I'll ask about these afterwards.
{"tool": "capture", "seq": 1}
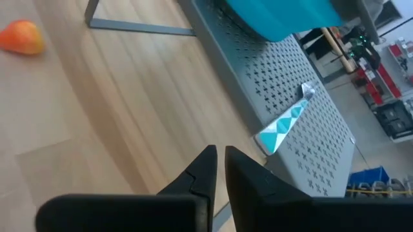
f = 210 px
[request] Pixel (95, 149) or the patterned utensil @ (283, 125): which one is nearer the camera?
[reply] patterned utensil @ (283, 125)
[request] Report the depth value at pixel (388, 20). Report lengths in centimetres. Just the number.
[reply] 371.3
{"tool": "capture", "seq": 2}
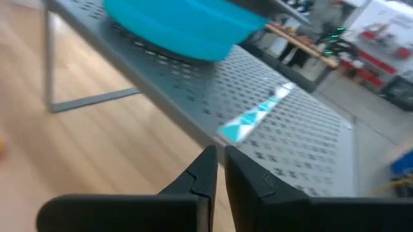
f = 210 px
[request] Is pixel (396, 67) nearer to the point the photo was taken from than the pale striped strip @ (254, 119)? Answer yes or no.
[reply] no
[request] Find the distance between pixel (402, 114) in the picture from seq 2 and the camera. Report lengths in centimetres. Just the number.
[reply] 484.4
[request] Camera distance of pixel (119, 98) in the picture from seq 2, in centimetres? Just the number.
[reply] 36.2
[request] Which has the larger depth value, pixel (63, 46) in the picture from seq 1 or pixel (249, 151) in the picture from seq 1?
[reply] pixel (249, 151) in the picture from seq 1
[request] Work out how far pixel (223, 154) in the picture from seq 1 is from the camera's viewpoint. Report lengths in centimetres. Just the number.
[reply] 34.0
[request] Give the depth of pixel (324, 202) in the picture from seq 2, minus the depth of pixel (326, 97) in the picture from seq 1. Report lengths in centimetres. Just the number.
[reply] -26.8
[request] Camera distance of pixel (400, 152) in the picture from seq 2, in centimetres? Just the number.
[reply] 347.7
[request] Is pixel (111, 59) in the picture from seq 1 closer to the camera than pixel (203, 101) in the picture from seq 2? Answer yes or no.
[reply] no
